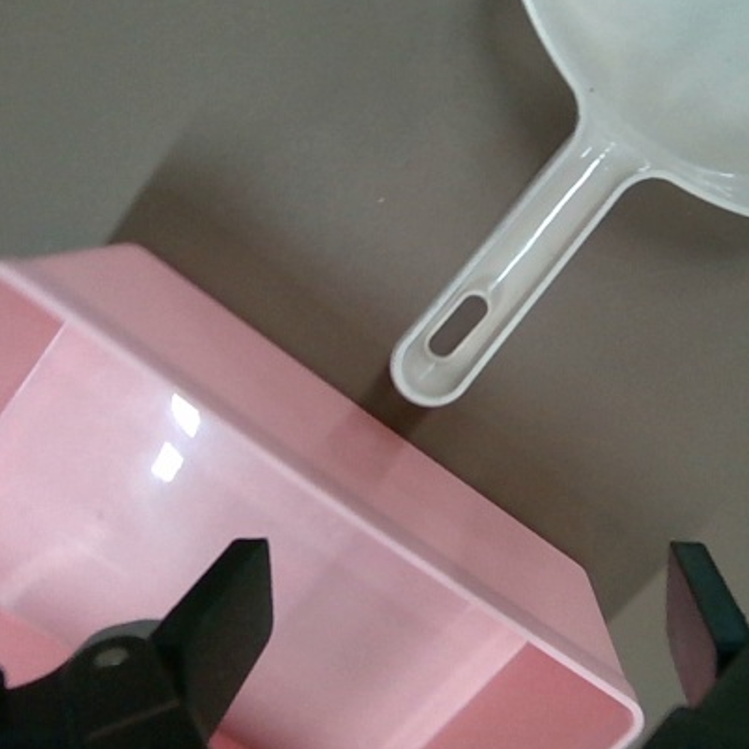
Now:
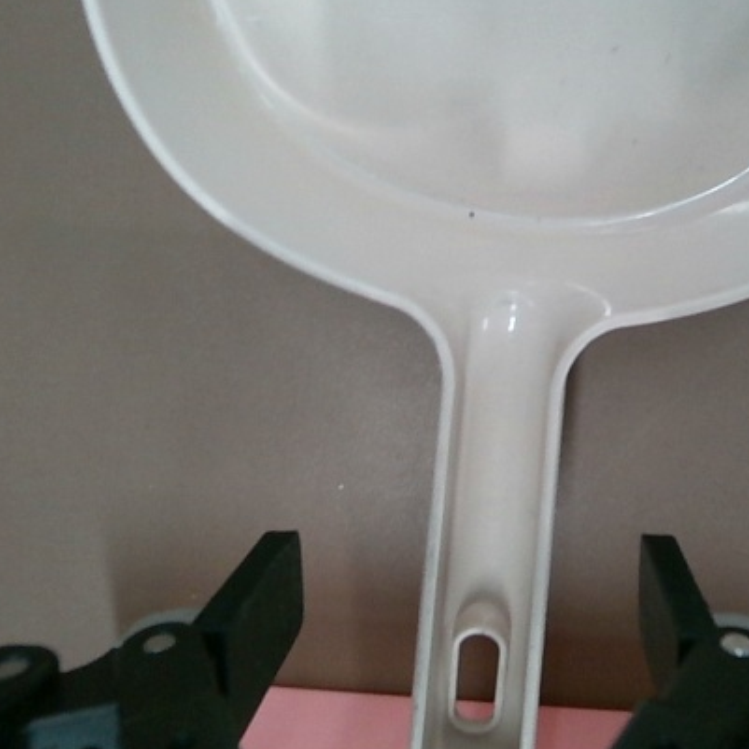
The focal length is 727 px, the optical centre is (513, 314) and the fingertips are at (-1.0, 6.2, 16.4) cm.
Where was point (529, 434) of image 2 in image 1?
[580, 212]
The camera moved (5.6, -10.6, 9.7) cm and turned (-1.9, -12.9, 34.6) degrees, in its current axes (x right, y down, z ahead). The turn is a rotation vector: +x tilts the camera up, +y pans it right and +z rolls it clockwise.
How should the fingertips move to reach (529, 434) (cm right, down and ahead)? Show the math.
In image 1: (580, 212)
Lens distortion: small
With the camera's turn undone = (580, 212) rotated by (1.9, 12.9, -34.6) degrees = (660, 114)
Parallax in y = 114 - 434 = -320 px
Pixels from centre = 114 - 314 = -200 px
Depth = (focal length * move down - pixels from centre * move ahead) / parallax = (727 * (-10.6) - (-200) * 9.7) / (-320) = (-7706.2 - (-1940)) / (-320) = -5766.2 / (-320) = 18.0 cm
Right of the camera = (x - centre x) * depth / focal length = (529 - 513) * 18.0 / 727 = 0.4 cm
Down from the camera = (y - centre y) * depth / focal length = (434 - 314) * 18.0 / 727 = 3.0 cm
From the fingertips = (right, down, depth) - fingertips = (0.4, 3.0, 18.0) - (-1.0, 6.2, 16.4) = (1.4, -3.2, 1.6) cm
Would closing now pinch that exact spot? no
